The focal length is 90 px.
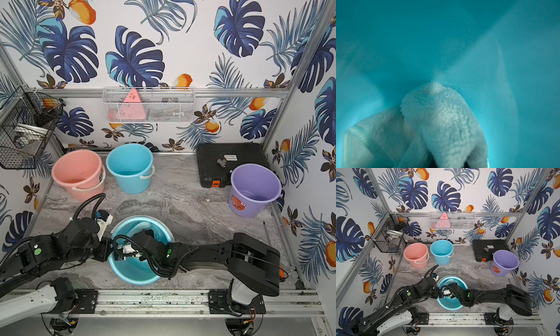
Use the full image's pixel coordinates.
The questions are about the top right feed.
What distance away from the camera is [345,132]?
78 mm

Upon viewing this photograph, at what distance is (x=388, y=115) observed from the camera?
8.7 centimetres

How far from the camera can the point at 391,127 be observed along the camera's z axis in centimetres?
8.7

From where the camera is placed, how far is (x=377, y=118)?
0.08 m

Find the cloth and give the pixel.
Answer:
[447,116]

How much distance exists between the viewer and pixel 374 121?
0.267 feet
